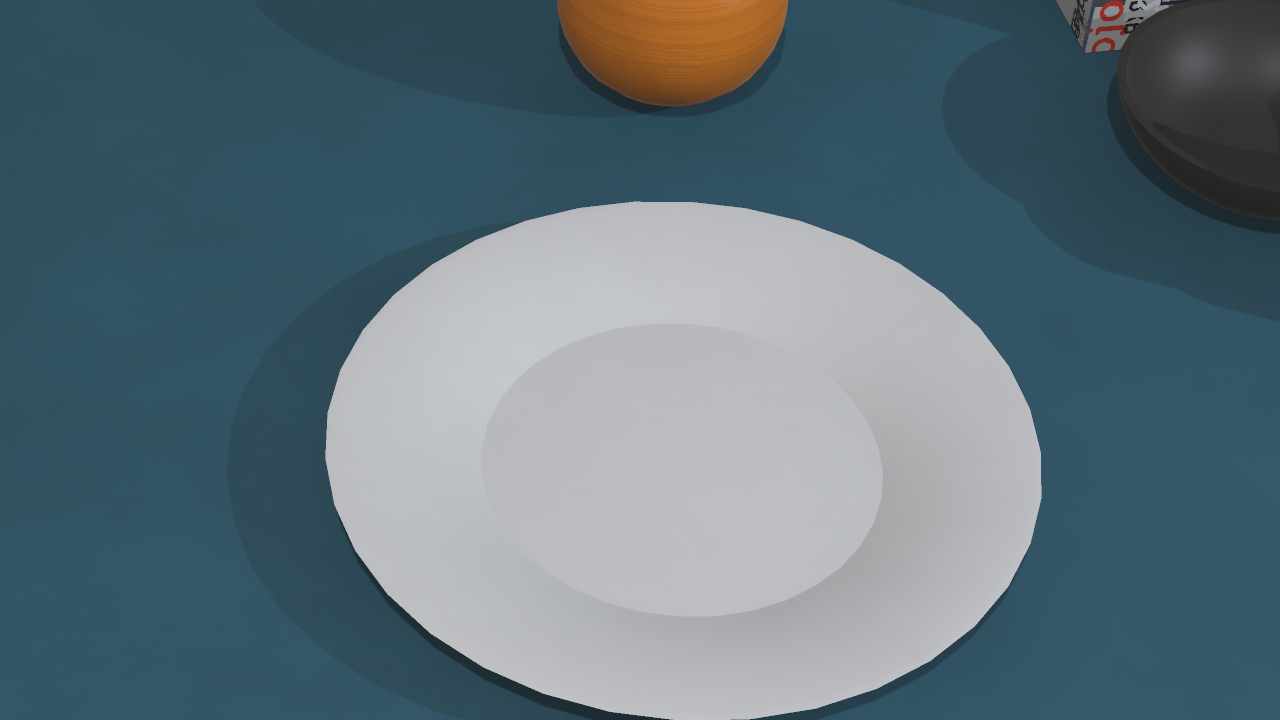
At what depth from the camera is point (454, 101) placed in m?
0.781

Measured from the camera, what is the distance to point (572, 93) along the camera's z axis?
0.788 metres

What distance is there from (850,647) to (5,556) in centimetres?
22.6

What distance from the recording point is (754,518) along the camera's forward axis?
0.650 m

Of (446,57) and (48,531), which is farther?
(446,57)

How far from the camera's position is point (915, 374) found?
2.245 feet

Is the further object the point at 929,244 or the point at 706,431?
the point at 929,244

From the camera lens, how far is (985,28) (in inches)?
32.53

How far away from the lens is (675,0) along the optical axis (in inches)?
28.97

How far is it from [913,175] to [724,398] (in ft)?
0.417

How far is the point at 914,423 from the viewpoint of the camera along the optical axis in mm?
673

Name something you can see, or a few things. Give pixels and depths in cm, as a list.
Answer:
- plate [683,460]: 66.4 cm

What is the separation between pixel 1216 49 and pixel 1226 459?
178mm

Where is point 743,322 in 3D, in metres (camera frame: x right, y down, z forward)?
(0.031, -0.011, 0.704)

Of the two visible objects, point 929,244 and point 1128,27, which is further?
point 1128,27

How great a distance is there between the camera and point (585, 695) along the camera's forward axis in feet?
1.932

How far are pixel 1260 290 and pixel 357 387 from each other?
0.283 m

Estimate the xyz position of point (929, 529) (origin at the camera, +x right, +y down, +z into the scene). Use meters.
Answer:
(0.079, 0.046, 0.642)
